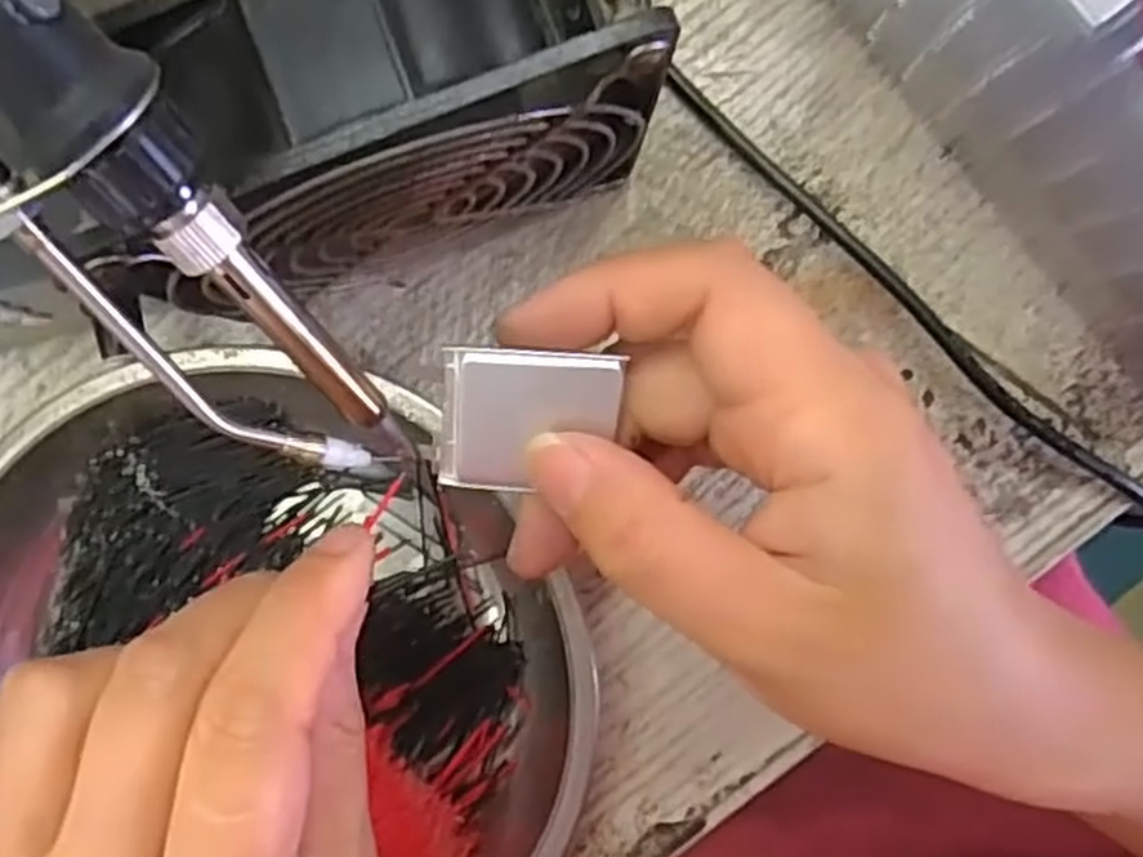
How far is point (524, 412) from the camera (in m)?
0.190
